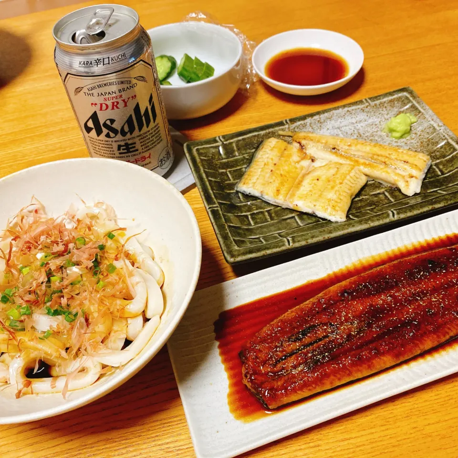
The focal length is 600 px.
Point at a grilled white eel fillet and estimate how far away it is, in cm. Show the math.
Position in the image: (369, 159)
Endpoints: (293, 137), (424, 175)
Size in the image = √((424 - 293)² + (175 - 137)²) = 136 px
Real size ≈ 10.0 cm
Distance = focal length · real size / size in the image = 600 · 10.0 / 136 = 44.1 cm
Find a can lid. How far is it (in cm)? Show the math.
Position in the image: (94, 25)
Endpoints: (52, 34), (137, 16)
Size in the image = √((137 - 52)² + (34 - 16)²) = 87 px
Real size ≈ 5.5 cm
Distance = focal length · real size / size in the image = 600 · 5.5 / 87 = 37.9 cm
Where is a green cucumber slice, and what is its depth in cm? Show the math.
Position in the image: (187, 69)
Endpoints: (184, 54), (191, 81)
Size in the image = √((191 - 184)² + (81 - 54)²) = 28 px
Real size ≈ 2.3 cm
Distance = focal length · real size / size in the image = 600 · 2.3 / 28 = 49.3 cm
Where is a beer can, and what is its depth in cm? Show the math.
Position in the image: (114, 86)
Endpoints: (82, 8), (160, 174)
Size in the image = √((160 - 82)² + (174 - 8)²) = 183 px
Real size ≈ 11.7 cm
Distance = focal length · real size / size in the image = 600 · 11.7 / 183 = 38.4 cm
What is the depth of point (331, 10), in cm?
59.9
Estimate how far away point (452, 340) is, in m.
0.35
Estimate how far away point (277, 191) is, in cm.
42.9
